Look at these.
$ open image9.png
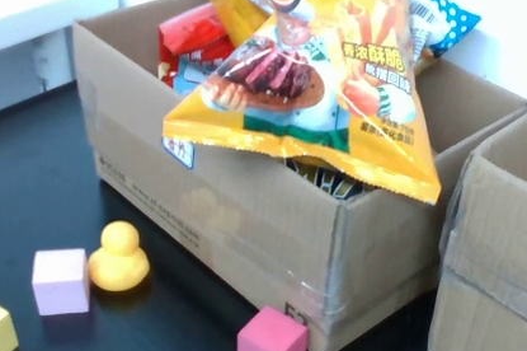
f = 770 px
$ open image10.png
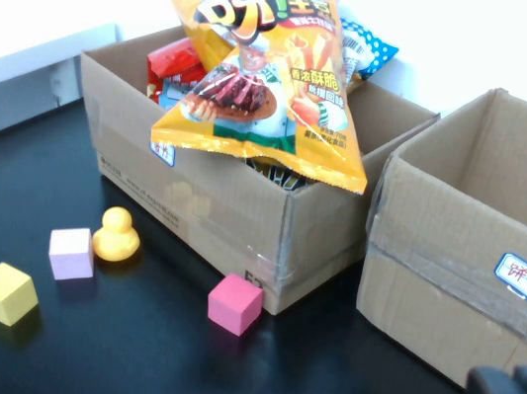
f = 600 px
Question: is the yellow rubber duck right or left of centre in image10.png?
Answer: Left

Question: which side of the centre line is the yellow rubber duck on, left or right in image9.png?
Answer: Left

